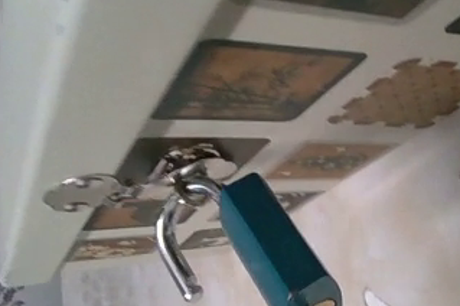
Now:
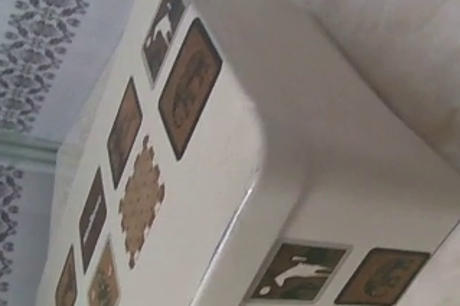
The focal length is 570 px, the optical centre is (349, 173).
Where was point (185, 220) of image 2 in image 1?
out of view
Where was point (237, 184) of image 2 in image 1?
out of view
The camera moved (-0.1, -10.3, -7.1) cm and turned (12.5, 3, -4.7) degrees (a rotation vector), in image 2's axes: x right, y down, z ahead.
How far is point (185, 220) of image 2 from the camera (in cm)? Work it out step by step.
Match in image 1: out of view, so can't triangulate
Depth ≈ 17.8 cm
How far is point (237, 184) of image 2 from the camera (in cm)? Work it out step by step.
Match in image 1: out of view, so can't triangulate
Depth ≈ 15.4 cm
